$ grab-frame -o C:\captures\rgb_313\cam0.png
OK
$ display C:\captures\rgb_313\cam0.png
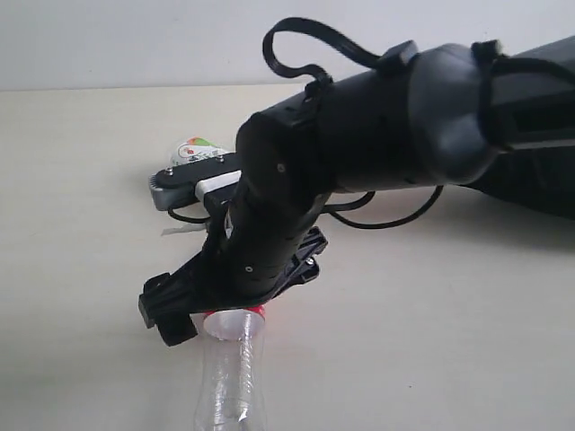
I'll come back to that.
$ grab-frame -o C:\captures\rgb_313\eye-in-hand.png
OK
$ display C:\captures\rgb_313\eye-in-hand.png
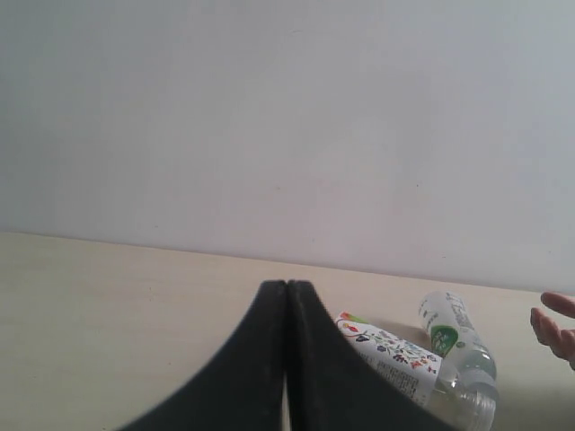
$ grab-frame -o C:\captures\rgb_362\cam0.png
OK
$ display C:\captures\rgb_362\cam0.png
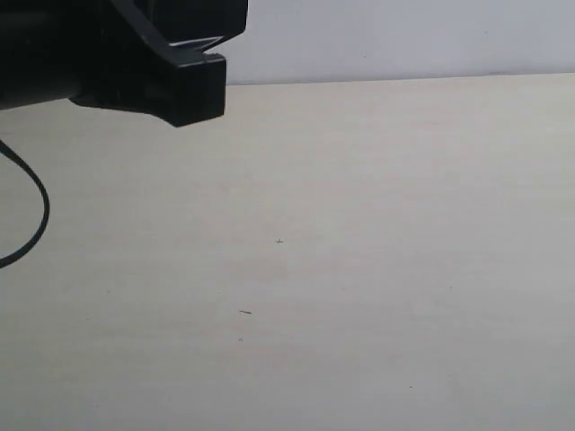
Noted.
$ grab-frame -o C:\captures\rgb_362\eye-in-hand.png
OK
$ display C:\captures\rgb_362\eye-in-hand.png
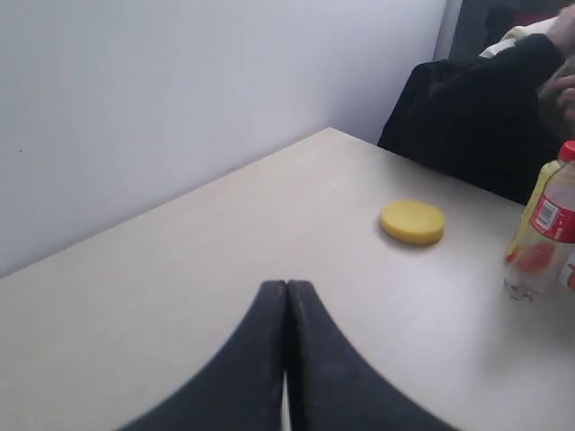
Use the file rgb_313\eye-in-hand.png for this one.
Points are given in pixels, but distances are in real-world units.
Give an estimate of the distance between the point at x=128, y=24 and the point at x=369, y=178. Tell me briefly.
That's roughly 41.1 centimetres.

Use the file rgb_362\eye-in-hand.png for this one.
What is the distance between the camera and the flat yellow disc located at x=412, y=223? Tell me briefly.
69.3 centimetres.

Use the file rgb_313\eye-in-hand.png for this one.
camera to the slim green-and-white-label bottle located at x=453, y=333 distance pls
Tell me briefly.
Maybe 50.9 centimetres.

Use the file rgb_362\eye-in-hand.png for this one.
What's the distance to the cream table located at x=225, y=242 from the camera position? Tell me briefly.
The depth is 67.2 centimetres.

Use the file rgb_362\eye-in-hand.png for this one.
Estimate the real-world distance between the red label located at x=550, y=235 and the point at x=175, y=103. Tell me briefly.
Roughly 52.8 centimetres.

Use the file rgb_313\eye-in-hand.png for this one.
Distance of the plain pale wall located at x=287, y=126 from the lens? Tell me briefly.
That's 66.2 centimetres.

